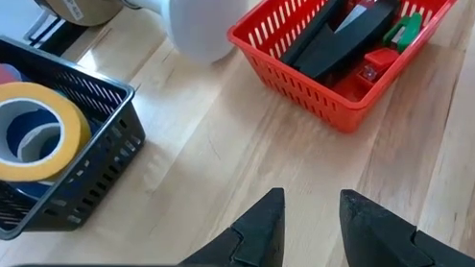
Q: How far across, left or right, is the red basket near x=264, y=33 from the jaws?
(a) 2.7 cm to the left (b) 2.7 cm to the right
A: a
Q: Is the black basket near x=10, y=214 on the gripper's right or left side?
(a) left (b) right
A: a
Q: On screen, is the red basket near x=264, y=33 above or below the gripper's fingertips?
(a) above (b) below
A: a
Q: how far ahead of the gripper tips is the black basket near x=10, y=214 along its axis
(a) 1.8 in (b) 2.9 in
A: b
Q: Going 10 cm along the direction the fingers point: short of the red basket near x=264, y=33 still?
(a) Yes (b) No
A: a
